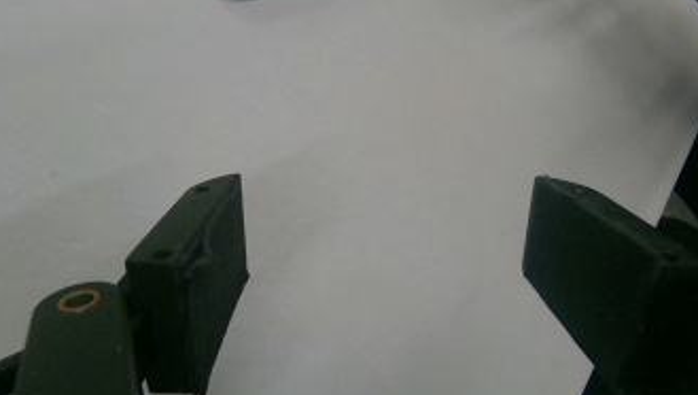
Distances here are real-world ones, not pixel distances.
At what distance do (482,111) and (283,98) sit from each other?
113mm

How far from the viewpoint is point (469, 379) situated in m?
0.173

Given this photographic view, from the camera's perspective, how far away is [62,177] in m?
0.138

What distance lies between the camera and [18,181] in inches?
5.21

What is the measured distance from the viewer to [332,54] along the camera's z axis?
0.213 m

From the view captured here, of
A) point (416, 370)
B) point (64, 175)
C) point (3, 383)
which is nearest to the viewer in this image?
point (3, 383)

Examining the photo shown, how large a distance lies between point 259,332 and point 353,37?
147 millimetres

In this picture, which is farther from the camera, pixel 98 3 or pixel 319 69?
pixel 319 69

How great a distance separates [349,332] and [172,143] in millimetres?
90

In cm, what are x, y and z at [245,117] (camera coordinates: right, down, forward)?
(-4.0, -3.1, 17.7)

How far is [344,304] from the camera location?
16.3 centimetres

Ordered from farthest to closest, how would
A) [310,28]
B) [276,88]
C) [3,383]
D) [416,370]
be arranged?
[310,28] > [276,88] > [416,370] > [3,383]

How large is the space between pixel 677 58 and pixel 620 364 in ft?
1.359

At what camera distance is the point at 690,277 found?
0.235 feet

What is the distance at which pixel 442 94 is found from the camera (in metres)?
0.236

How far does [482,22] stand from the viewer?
0.281 metres

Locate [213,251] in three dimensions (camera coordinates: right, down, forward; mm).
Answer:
(-24, 10, 81)

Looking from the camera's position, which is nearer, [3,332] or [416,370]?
[3,332]

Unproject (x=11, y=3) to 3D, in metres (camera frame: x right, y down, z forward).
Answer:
(-0.115, -0.066, 0.154)

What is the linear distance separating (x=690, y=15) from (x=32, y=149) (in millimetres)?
547

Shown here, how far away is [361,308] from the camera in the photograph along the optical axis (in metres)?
0.165

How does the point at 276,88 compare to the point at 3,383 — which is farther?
the point at 276,88
